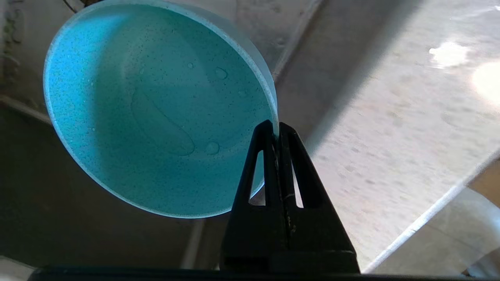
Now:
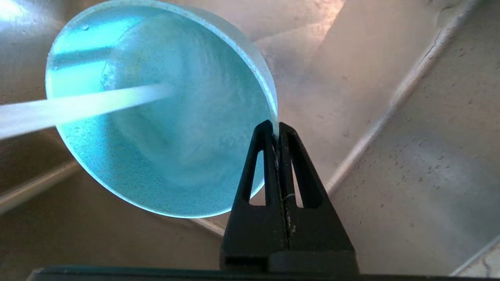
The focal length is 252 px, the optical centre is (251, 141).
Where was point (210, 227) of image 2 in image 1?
hidden
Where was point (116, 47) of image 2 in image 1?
out of view
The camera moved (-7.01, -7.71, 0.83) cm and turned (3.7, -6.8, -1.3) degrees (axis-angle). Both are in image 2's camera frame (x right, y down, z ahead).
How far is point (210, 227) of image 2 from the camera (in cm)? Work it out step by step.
In image 1: hidden, so can't triangulate
Estimated depth ≈ 41.3 cm
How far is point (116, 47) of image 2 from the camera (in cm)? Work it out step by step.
In image 1: out of view, so can't triangulate
Estimated depth ≈ 15.5 cm
